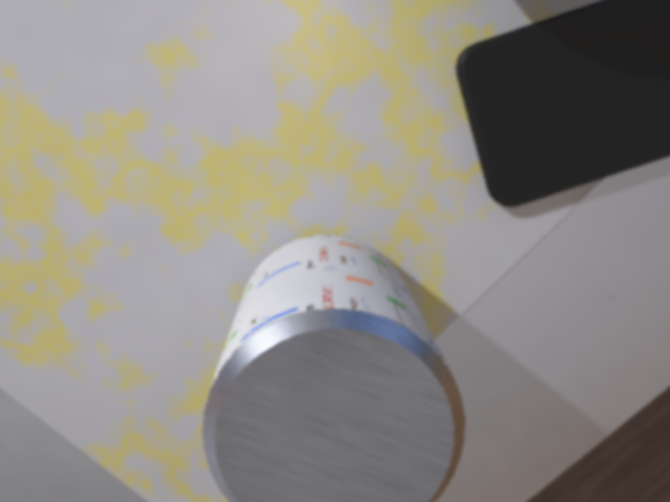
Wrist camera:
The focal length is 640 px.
> How far away from the viewer does the can @ (332,400) sit?
Around 17.3cm
> How far away from the viewer does the phone @ (642,74) sit?
Around 25.8cm
> How far away from the viewer does the surface at (62,229) sit?
Around 27.1cm
> How far away from the viewer does the surface at (254,435) sit?
Around 17.5cm
